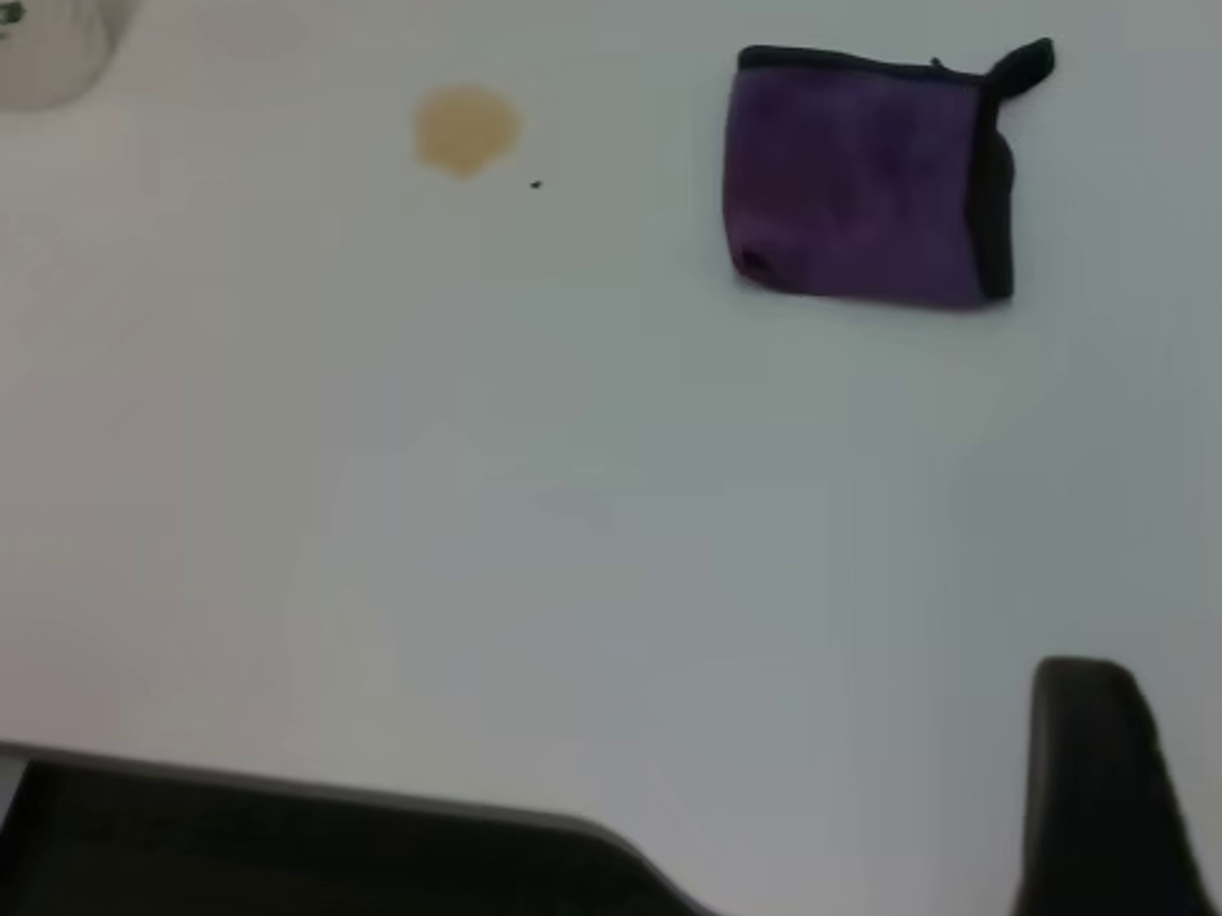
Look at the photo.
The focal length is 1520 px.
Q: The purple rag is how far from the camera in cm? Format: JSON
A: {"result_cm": 57.3}
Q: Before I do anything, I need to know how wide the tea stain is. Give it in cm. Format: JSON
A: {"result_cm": 4.3}
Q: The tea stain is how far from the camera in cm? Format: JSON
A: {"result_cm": 61.6}
